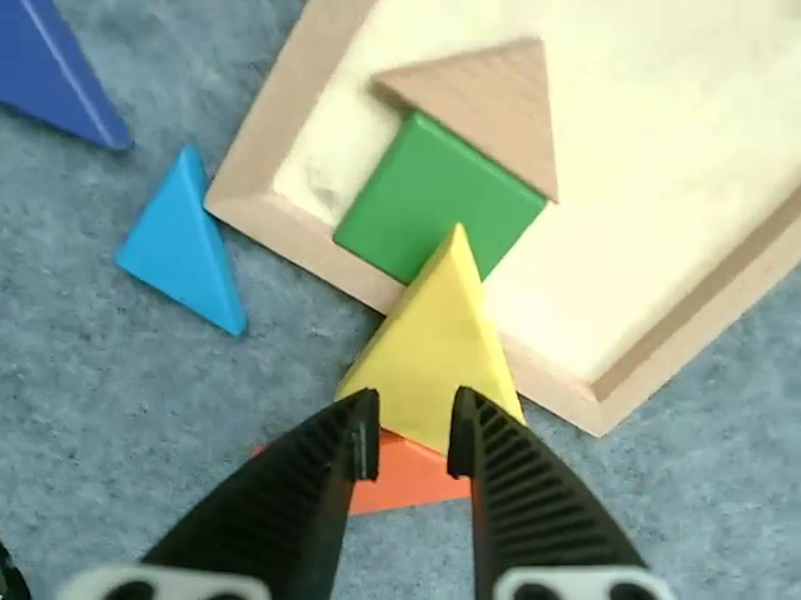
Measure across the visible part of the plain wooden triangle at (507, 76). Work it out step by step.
Actual size ≈ 2.4 cm
Edge pixels: (465, 140), (534, 37)
Size in pixels = sqrt((534 - 465)^2 + (140 - 37)^2) = 124 px
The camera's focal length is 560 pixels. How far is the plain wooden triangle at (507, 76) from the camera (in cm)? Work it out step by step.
Distance from the camera = focal length * actual size / size in pixels = 560 * 2.4 / 124 = 10.8 cm
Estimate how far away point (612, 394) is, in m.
0.15
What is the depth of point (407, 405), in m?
0.15
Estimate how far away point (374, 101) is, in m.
0.12
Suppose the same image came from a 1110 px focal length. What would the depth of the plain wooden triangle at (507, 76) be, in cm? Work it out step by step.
Distance from the camera = focal length * actual size / size in pixels = 1110 * 2.4 / 124 = 21.5 cm
